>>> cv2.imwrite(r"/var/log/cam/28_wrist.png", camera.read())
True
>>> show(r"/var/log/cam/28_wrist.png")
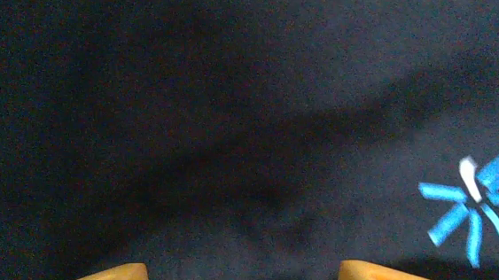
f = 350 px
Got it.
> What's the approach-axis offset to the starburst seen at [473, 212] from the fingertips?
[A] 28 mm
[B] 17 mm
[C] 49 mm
[C]
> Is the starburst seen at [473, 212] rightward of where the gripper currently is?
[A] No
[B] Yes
[B]
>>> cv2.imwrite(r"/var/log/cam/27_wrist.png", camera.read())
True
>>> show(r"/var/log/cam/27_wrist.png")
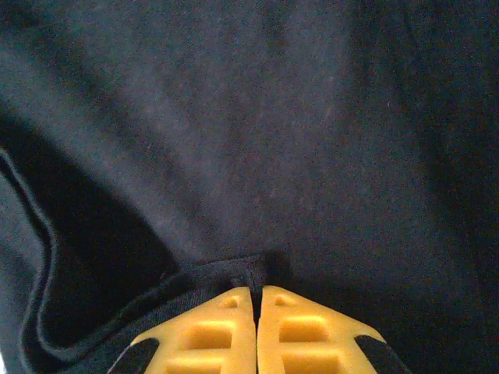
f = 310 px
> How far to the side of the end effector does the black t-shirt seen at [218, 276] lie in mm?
Left 12 mm.
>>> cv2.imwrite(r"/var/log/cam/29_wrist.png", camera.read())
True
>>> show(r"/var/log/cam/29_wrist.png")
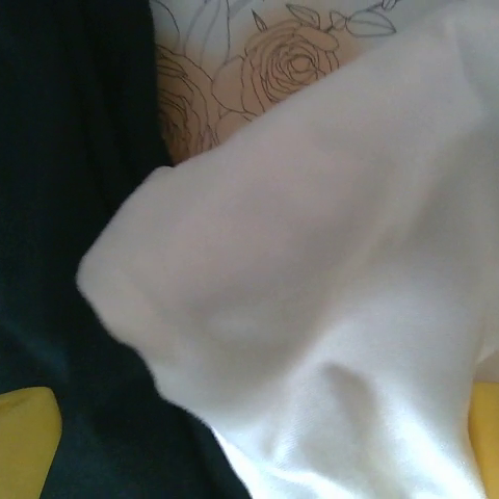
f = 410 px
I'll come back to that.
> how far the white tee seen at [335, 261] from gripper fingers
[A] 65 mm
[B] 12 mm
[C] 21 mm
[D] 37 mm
[D]
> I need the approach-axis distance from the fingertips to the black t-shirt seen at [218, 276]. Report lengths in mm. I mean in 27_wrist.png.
7 mm.
